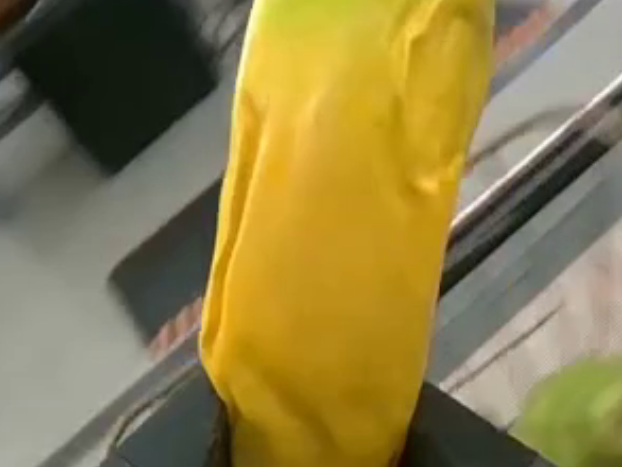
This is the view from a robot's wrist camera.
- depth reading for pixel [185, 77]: 2.50 metres
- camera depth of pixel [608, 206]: 0.38 metres
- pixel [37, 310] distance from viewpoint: 2.12 metres
